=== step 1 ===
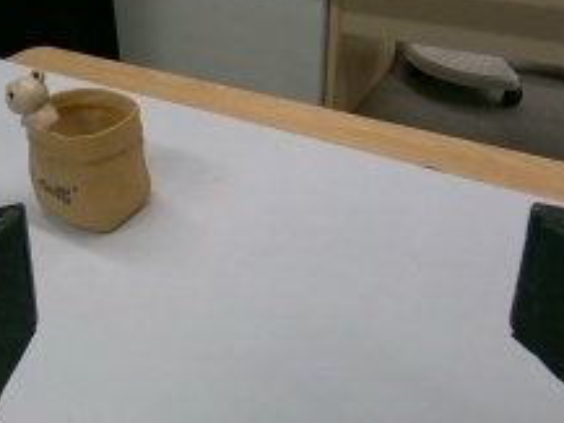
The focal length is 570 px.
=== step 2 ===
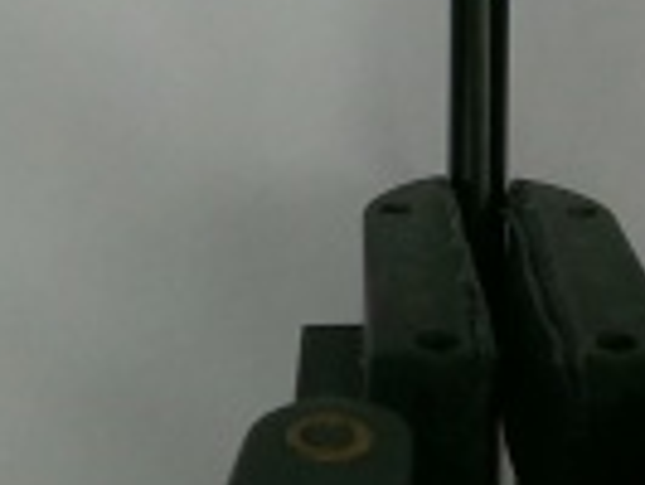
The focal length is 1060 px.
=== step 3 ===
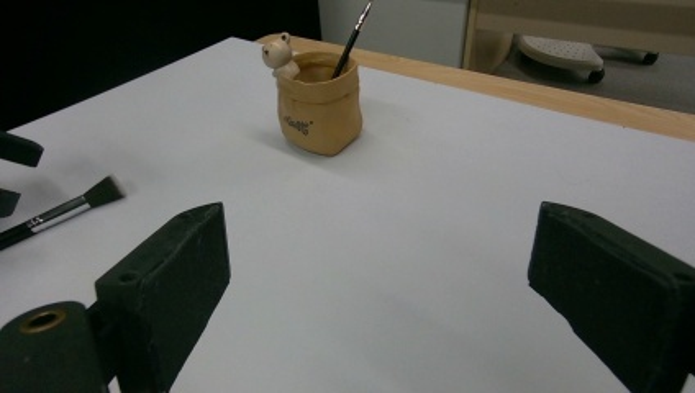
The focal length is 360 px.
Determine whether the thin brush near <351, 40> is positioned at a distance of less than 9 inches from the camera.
no
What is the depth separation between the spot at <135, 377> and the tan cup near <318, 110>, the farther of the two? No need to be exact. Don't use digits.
ten inches
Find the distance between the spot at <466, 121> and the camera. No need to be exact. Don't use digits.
fifteen inches
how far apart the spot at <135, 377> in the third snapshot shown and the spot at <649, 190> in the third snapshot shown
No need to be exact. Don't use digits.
fourteen inches
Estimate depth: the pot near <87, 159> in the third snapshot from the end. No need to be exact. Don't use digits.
thirteen inches
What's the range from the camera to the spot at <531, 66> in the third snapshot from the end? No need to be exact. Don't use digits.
eighty-five inches
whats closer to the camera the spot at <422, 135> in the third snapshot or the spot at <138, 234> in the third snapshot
the spot at <138, 234> in the third snapshot
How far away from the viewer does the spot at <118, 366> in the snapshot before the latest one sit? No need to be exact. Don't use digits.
five inches
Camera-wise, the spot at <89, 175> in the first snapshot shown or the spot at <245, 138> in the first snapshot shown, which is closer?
the spot at <89, 175> in the first snapshot shown
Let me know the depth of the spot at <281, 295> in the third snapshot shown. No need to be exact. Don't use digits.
nine inches
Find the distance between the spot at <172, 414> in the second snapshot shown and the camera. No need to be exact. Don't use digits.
five inches
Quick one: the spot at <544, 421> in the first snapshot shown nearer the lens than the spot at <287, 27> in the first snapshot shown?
yes
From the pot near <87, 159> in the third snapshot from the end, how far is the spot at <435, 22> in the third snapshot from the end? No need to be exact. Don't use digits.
fifty-one inches
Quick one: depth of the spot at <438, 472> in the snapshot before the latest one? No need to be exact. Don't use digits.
three inches
